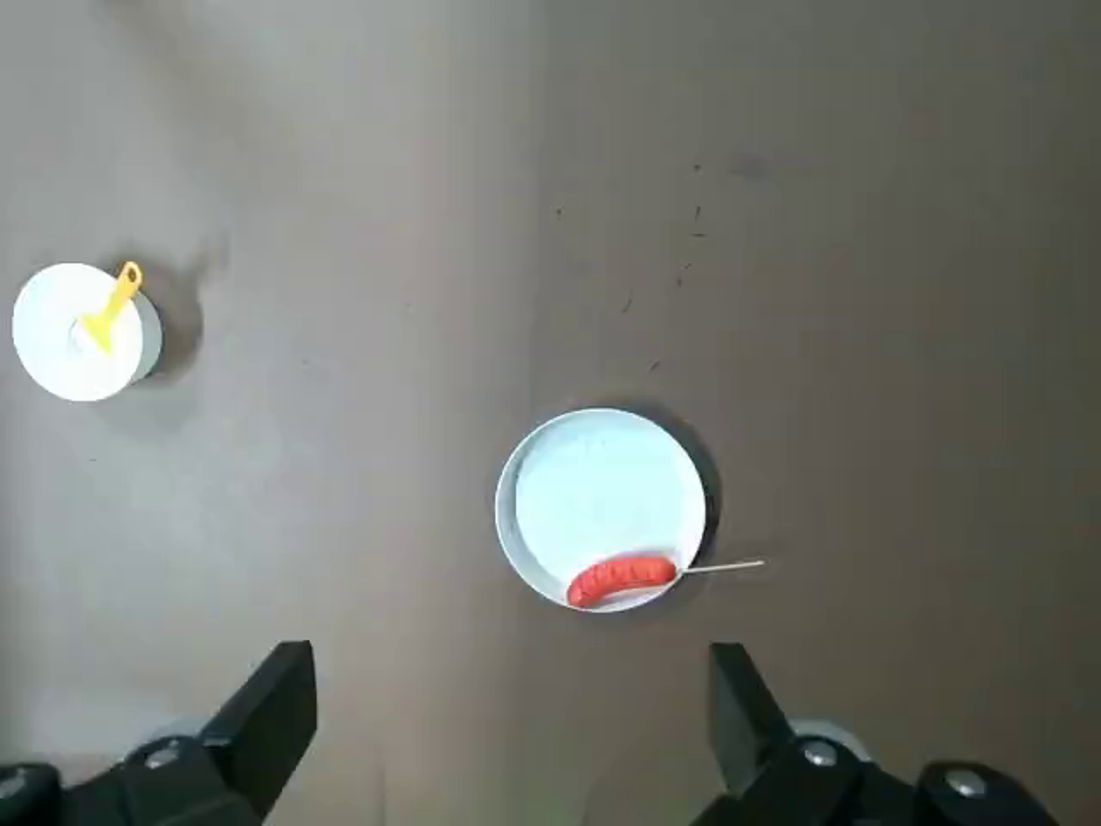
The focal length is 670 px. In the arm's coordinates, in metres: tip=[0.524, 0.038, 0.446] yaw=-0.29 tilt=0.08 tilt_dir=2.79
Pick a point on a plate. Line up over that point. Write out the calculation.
Plate: pixel (601, 493)
Where the gripper would land: (583, 422)
Offset right in the picture ≈ 0.016 m
Offset up in the picture ≈ -0.063 m
Picture right, in the arm's axes = (cos(yaw), sin(yaw)) = (cos(-0.29), sin(-0.29)) = (0.958, -0.286)
Picture up, in the arm's axes = (-sin(yaw), cos(yaw)) = (0.286, 0.958)
Move = offset right * picture right + offset up * picture up = 0.016 * (0.958, -0.286) + (-0.063) * (0.286, 0.958) = (-0.003, -0.065) m
Goal = tip + move = (0.524, 0.038) + (-0.003, -0.065) = (0.521, -0.027) m
Length of the move = sqrt((-0.003)^2 + (-0.065)^2) = 0.065 m
Lined up before moving (within 0.02 m)? 0.065 >= 0.02, so no
